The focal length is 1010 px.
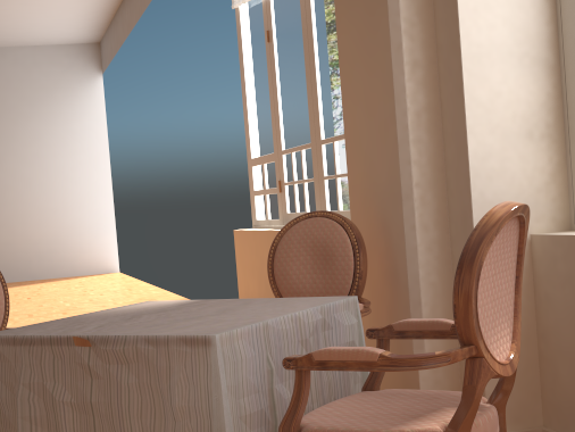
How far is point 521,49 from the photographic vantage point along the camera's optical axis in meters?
3.36

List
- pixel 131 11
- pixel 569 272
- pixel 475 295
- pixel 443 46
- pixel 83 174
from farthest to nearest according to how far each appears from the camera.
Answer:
1. pixel 83 174
2. pixel 131 11
3. pixel 443 46
4. pixel 569 272
5. pixel 475 295

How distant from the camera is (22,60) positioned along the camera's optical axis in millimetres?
17057

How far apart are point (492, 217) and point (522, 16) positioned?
1300 millimetres

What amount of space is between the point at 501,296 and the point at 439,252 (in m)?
1.03

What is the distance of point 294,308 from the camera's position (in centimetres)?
276

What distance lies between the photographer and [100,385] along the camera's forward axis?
249cm

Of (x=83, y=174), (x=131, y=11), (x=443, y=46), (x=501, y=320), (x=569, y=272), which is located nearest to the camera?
(x=501, y=320)

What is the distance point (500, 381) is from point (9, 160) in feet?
50.6

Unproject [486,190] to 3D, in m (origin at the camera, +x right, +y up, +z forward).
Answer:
(0.65, 0.08, 3.33)

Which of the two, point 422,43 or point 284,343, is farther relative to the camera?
point 422,43

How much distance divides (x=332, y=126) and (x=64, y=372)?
3.37 m

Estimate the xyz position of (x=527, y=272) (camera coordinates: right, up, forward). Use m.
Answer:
(0.79, -0.19, 3.37)

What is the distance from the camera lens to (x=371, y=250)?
3.80 meters

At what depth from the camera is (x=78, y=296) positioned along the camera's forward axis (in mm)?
12730

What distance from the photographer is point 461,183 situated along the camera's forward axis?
3370 millimetres

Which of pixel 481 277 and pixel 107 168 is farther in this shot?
pixel 107 168

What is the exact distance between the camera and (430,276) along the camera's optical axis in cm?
347

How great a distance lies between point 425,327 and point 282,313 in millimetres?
391

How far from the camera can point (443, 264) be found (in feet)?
11.4

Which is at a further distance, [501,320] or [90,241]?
[90,241]

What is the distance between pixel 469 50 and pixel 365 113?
55cm

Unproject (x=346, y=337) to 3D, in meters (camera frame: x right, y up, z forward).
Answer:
(0.17, -0.35, 2.88)
